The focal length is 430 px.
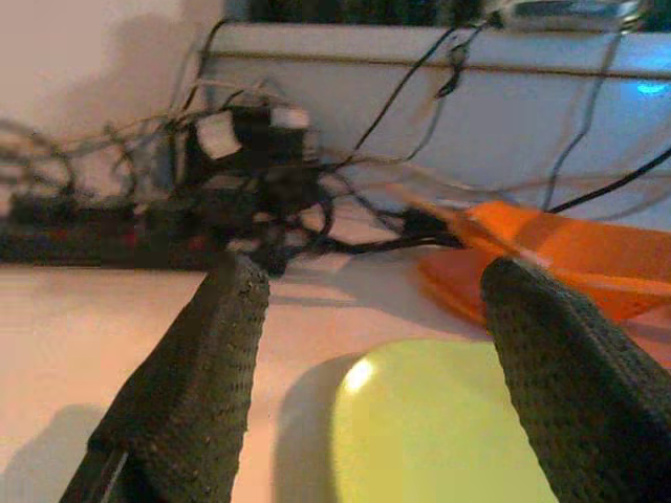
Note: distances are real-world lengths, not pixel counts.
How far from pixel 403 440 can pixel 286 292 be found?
7.40 inches

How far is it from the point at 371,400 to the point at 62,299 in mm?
259

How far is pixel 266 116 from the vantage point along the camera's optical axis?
55.6cm

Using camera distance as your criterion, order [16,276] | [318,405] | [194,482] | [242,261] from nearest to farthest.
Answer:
[194,482] < [242,261] < [318,405] < [16,276]

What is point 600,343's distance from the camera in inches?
2.57

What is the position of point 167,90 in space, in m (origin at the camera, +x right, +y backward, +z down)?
(-0.247, -0.626, -0.248)

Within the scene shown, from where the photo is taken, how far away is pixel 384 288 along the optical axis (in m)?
0.37

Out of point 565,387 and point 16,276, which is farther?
point 16,276

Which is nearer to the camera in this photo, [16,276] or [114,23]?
[16,276]

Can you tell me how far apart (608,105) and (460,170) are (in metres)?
0.17

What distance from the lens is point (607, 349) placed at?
0.210 ft

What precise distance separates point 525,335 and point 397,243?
0.36m

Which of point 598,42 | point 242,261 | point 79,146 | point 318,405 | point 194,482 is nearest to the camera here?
point 194,482

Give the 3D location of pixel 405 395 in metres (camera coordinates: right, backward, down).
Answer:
(0.038, -0.217, 0.073)

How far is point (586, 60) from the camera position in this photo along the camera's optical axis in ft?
1.47

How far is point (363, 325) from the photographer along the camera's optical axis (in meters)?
0.31

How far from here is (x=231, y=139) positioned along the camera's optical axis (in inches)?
21.30

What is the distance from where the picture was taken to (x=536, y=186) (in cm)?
50.6

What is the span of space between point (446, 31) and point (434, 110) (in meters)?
0.09

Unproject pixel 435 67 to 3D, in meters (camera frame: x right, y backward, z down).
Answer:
(0.130, -0.519, -0.235)

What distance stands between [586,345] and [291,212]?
44.1 cm

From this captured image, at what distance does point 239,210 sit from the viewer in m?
0.37

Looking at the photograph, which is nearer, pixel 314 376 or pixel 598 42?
pixel 314 376
